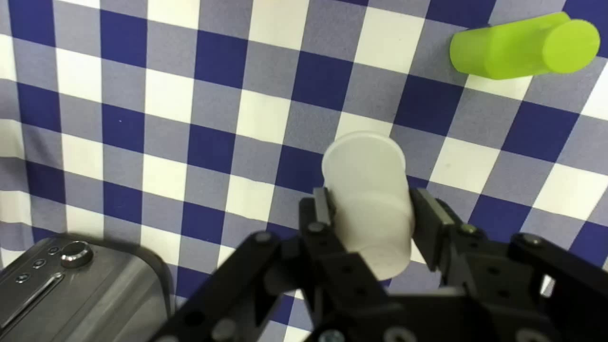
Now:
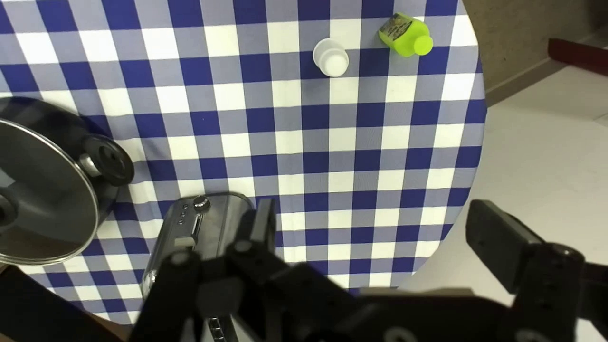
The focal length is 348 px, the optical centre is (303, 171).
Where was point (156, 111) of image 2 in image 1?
[52, 88]
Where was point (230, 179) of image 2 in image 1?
[144, 228]
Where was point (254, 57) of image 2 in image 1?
[221, 41]
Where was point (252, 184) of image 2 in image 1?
[178, 246]
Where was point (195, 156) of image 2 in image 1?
[99, 175]
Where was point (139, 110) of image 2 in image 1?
[26, 79]
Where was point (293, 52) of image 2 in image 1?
[289, 50]
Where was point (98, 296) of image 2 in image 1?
out of view
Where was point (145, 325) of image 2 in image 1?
on the gripper
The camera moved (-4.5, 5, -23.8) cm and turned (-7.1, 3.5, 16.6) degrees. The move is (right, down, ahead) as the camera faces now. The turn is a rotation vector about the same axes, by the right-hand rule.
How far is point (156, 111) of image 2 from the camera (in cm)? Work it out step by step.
Same point in image 1: (52, 88)
Lens distortion: small
With the camera's turn undone = (52, 88) rotated by (7.1, -3.5, -16.6) degrees = (-10, 122)
Parallax in x = -10 - 156 = -166 px
Pixels from centre = -10 - 303 = -313 px
Depth = (focal length * move right - pixels from centre * move ahead) / parallax = (348 * (-4.5) - (-313) * (-23.8)) / (-166) = (-1566 - 7449.4) / (-166) = -9015.4 / (-166) = 54.3 cm
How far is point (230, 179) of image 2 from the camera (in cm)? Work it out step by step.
Same point in image 1: (144, 228)
Lens distortion: small
With the camera's turn undone = (144, 228) rotated by (7.1, -3.5, -16.6) degrees = (139, 232)
Parallax in x = 139 - 230 = -91 px
Pixels from centre = 139 - 303 = -164 px
Depth = (focal length * move right - pixels from centre * move ahead) / parallax = (348 * (-4.5) - (-164) * (-23.8)) / (-91) = (-1566 - 3903.2) / (-91) = -5469.2 / (-91) = 60.1 cm
